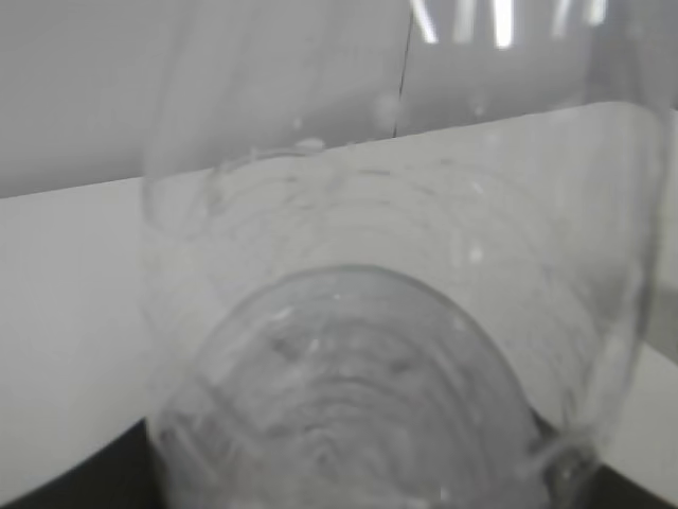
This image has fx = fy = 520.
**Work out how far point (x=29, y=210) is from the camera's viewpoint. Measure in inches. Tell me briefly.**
The depth of point (x=29, y=210) is 13.5 in.

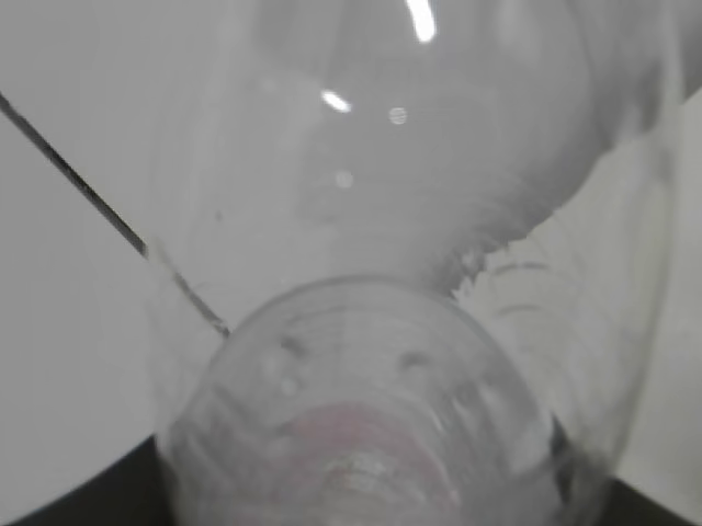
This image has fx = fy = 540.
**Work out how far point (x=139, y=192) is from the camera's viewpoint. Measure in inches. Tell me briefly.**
The depth of point (x=139, y=192) is 13.7 in.

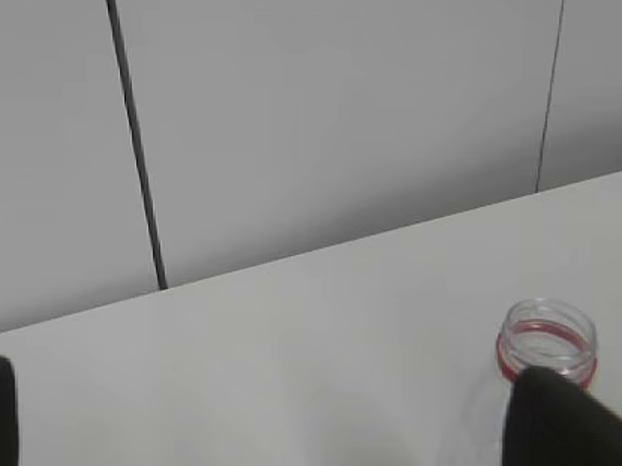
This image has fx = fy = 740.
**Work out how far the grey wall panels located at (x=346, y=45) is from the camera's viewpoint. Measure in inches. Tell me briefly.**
The depth of the grey wall panels located at (x=346, y=45) is 22.7 in.

